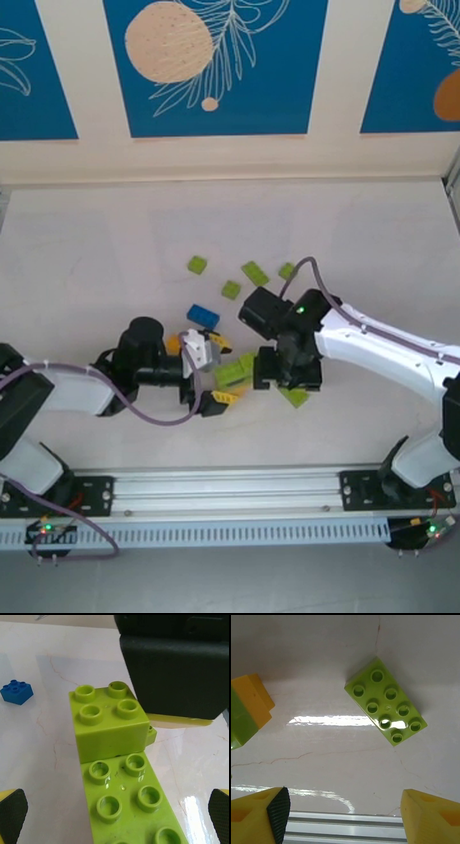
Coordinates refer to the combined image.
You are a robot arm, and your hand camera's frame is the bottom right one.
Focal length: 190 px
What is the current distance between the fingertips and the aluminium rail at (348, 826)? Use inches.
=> The gap is 6.5 inches.
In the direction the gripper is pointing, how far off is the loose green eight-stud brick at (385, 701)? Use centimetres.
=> 6.4 centimetres from the fingertips.
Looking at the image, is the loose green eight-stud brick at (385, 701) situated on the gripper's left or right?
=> Looks like right.
